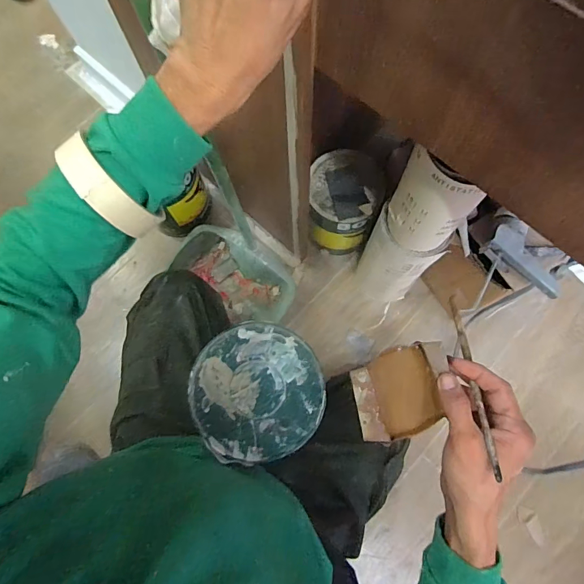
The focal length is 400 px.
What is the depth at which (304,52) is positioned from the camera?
0.405 meters

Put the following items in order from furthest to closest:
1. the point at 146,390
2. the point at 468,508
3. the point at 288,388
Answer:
the point at 146,390
the point at 288,388
the point at 468,508

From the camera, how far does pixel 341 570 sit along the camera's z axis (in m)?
0.564

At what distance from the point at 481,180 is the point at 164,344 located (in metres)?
0.523

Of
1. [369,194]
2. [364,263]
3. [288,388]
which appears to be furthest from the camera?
[364,263]

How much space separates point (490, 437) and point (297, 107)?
0.400 metres

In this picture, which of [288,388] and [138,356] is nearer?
[288,388]

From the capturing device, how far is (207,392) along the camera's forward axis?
0.505 metres

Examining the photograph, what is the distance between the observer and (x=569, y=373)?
0.891m

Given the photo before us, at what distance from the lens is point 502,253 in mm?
671

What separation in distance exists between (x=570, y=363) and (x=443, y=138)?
780 mm

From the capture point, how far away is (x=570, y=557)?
0.811 metres

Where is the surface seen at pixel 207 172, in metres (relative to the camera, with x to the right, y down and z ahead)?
(-0.187, -0.265, 0.886)

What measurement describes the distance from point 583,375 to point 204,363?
0.848 metres

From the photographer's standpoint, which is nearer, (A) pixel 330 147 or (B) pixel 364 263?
(A) pixel 330 147

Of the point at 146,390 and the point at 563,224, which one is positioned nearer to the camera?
the point at 563,224

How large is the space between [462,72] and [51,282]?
0.348 m

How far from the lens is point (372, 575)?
80.5 centimetres

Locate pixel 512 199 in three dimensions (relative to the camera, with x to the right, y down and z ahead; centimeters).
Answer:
(19.7, -8.3, 35.6)

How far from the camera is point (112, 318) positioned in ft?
3.115

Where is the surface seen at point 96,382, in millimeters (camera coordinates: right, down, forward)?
(-456, 212, 930)

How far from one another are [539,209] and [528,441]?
198 millimetres

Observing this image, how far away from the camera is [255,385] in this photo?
509 millimetres
